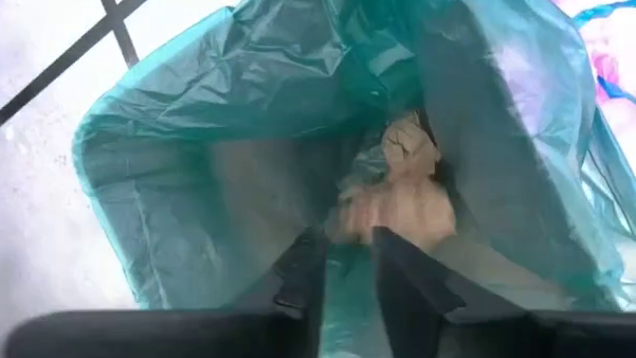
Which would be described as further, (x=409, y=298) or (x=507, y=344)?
(x=409, y=298)

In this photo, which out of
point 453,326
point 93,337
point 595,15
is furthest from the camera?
point 595,15

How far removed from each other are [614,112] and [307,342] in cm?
33.7

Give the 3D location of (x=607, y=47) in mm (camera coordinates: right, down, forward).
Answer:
(237, -108, 276)

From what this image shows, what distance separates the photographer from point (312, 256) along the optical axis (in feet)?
0.266

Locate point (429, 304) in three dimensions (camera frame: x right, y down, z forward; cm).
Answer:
(2.0, 2.3, 6.3)

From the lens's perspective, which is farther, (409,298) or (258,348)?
(409,298)

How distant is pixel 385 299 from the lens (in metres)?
0.090

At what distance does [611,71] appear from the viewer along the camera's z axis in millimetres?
277

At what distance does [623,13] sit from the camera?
27.1 cm

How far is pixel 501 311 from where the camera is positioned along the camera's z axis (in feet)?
0.184

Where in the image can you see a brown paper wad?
(403, 191)

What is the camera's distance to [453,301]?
6.0 cm

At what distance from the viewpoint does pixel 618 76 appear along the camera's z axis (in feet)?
0.903

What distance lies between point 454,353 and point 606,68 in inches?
13.05

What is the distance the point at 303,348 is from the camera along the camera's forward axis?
0.060m

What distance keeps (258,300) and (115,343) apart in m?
0.028
